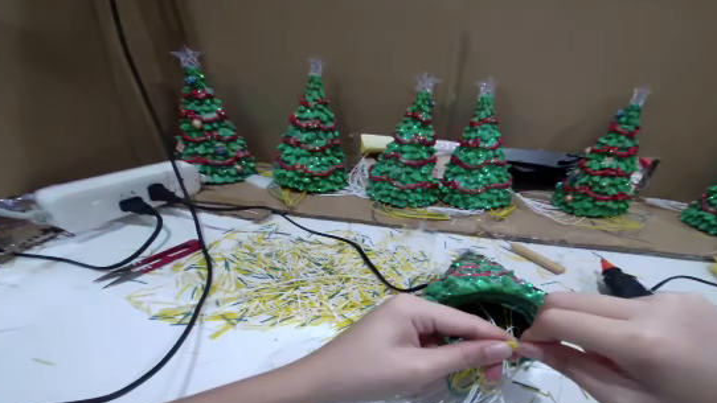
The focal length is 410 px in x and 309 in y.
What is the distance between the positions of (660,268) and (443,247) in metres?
0.243

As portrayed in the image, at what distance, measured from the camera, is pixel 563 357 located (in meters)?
0.177

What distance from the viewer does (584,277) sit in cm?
40.3

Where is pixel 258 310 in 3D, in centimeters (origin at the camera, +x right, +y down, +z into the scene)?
(-8.6, 12.3, 34.7)

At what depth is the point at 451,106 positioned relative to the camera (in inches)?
22.86

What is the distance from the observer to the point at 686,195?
1.854 feet

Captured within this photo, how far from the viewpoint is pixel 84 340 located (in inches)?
12.35

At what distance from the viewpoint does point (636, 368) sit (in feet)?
0.472

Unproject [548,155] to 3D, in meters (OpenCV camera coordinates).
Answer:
(0.280, -0.086, 0.620)

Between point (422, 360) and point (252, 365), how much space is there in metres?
0.157

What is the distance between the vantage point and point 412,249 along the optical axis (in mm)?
456

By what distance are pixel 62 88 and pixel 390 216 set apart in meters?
0.365

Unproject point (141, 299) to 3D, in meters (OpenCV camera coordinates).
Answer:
(-0.188, 0.115, 0.366)

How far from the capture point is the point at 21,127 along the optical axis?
44.6 cm

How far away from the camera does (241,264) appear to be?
41.9 cm
